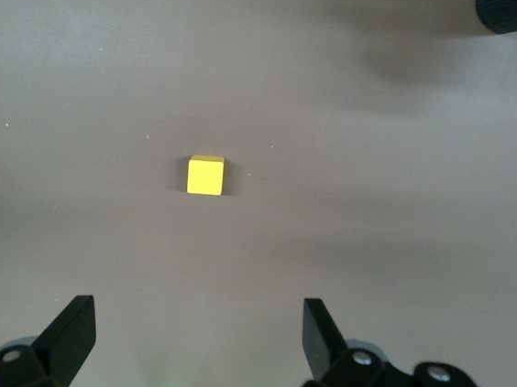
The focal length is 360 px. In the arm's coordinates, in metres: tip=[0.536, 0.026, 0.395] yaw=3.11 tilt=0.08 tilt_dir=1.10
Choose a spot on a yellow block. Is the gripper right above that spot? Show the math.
Yellow block: pixel (206, 175)
Spot straight below the gripper: (225, 168)
Error right in the image ≈ -0.025 m
Error up in the image ≈ -0.002 m
Image right, in the arm's axes = (cos(yaw), sin(yaw)) = (cos(3.11), sin(3.11)) = (-1.000, 0.032)
Image up, in the arm's axes = (-sin(yaw), cos(yaw)) = (-0.032, -1.000)
Move = error right × image right + error up × image up = -0.025 × (-1.000, 0.032) + (-0.002) × (-0.032, -1.000) = (0.025, 0.001) m
New position = tip + move = (0.536, 0.026) + (0.025, 0.001) = (0.561, 0.027) m
Length of the move = √(0.025² + 0.001²) = 0.025 m
Lined up (within 0.02 m)? 0.025 ≥ 0.02, so no
